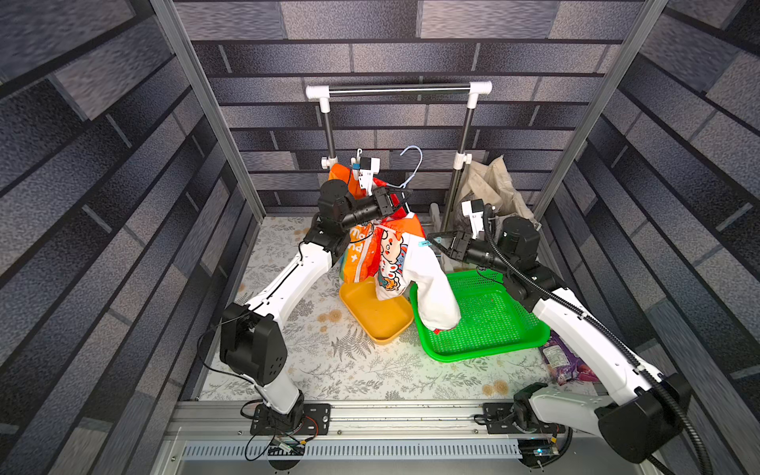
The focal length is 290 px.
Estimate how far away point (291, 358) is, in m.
0.861
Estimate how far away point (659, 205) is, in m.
0.699
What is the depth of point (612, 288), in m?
0.845
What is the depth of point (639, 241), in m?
0.754
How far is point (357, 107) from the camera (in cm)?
92.5
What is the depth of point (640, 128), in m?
0.755
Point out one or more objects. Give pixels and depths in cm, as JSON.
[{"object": "aluminium base rail", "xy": [442, 438], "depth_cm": 73.2}, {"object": "purple plastic packet", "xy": [567, 368], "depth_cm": 79.9}]
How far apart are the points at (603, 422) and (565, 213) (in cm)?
81.9
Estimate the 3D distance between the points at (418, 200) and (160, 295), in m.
0.928
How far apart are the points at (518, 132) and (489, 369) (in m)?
0.784
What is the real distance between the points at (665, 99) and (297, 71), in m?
0.953
